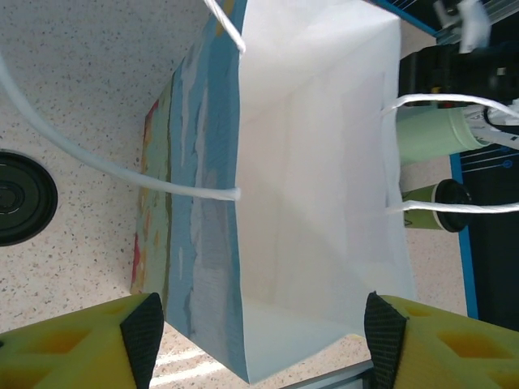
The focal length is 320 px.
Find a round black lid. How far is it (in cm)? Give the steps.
Position in the image: (27, 188)
Opposite edges: (28, 158), (28, 238)
Span in the image = 238 - 158 = 80 px
Actual span ≈ 7.9 cm
Depth = focal length * actual span / span in the image = 320 * 7.9 / 80 = 31.6 cm
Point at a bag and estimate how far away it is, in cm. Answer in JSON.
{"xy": [265, 123], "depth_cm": 33.8}
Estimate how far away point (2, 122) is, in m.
0.307
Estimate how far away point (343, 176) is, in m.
0.238
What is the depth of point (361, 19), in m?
0.204
